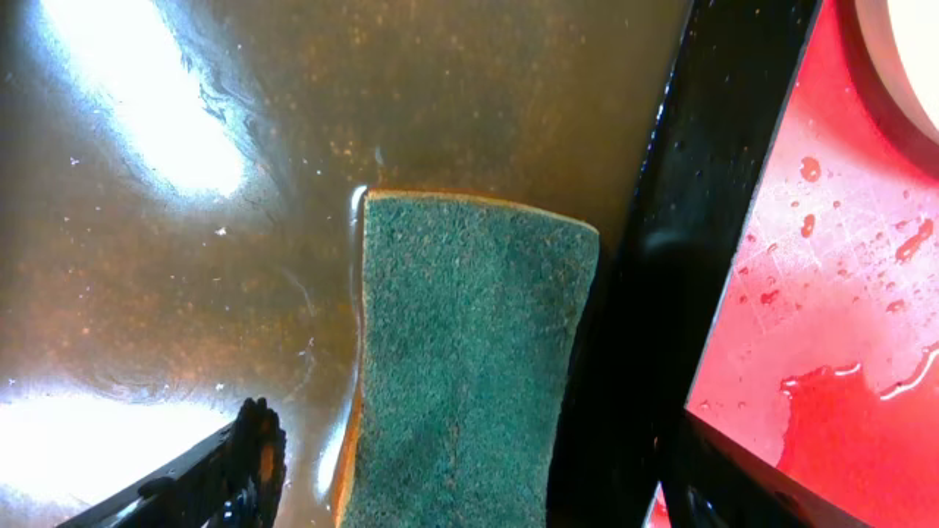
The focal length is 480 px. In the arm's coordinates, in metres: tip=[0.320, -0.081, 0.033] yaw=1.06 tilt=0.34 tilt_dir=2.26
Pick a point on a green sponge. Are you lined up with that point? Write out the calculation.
Green sponge: pixel (470, 352)
Where the gripper would land: (460, 408)
Gap right in the image ~ 0.002 m
Gap up in the image ~ 0.013 m
Image right, in the arm's axes = (cos(yaw), sin(yaw)) = (cos(1.06), sin(1.06)) = (0.489, 0.872)
Image up, in the arm's axes = (-sin(yaw), cos(yaw)) = (-0.872, 0.489)
Move = gap right * image right + gap up * image up = 0.002 * (0.489, 0.872) + 0.013 * (-0.872, 0.489) = (-0.010, 0.008) m
New position = tip + move = (0.320, -0.081) + (-0.010, 0.008) = (0.310, -0.073) m
Length of the move = sqrt((-0.010)**2 + 0.008**2) = 0.013 m
Lined up (within 0.02 m)? 0.013 < 0.02, so yes
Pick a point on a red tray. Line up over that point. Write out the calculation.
Red tray: pixel (866, 295)
Where the gripper would land: (460, 408)
Gap right in the image ~ 0.135 m
Gap up in the image ~ 0.017 m
Image right, in the arm's axes = (cos(yaw), sin(yaw)) = (cos(1.06), sin(1.06)) = (0.489, 0.872)
Image up, in the arm's axes = (-sin(yaw), cos(yaw)) = (-0.872, 0.489)
Move = gap right * image right + gap up * image up = 0.135 * (0.489, 0.872) + 0.017 * (-0.872, 0.489) = (0.051, 0.126) m
New position = tip + move = (0.320, -0.081) + (0.051, 0.126) = (0.371, 0.045) m
Length of the move = sqrt(0.051**2 + 0.126**2) = 0.136 m
Lined up already (within 0.02 m)? 0.136 >= 0.02, so no
